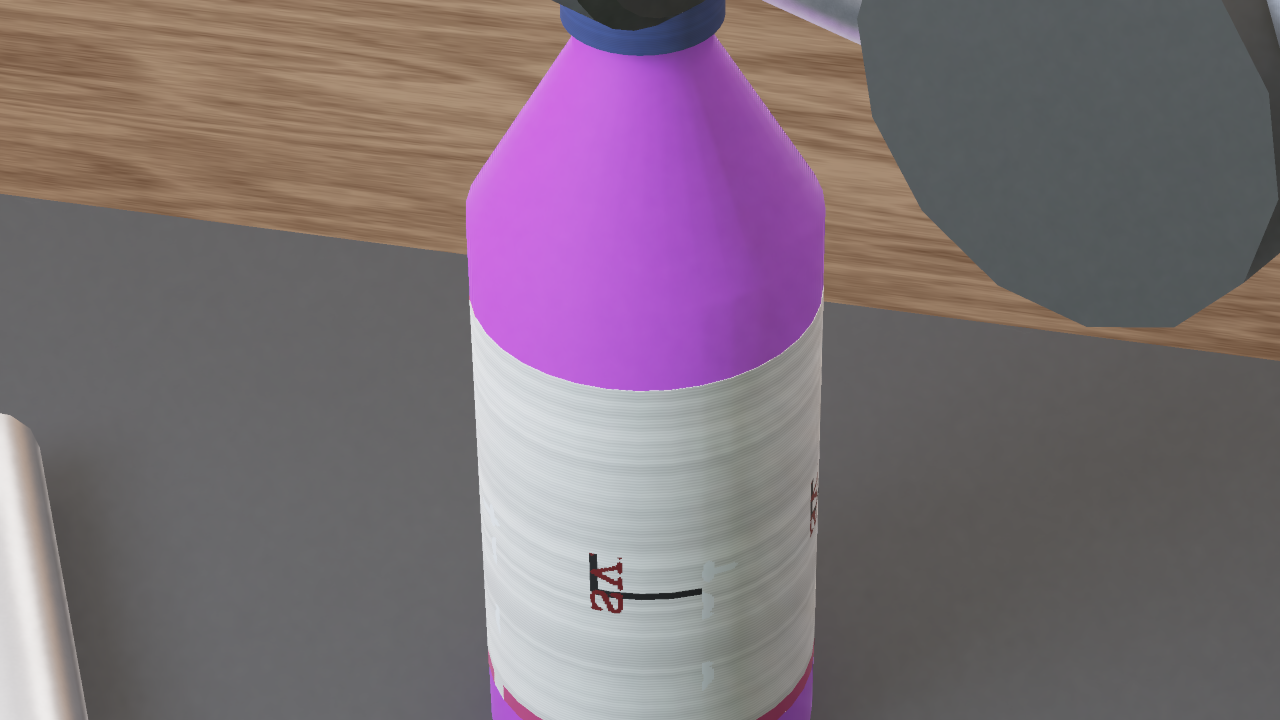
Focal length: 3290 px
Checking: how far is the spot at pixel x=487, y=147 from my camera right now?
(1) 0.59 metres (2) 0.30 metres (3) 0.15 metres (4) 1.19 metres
4

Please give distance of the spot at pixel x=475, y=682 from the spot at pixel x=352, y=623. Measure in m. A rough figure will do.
0.03 metres

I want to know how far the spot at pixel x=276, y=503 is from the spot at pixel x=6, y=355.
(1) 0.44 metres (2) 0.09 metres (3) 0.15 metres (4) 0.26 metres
2

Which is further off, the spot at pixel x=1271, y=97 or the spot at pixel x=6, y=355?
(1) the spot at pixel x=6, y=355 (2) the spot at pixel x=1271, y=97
1

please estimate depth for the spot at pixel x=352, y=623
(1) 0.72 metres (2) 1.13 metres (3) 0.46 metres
1

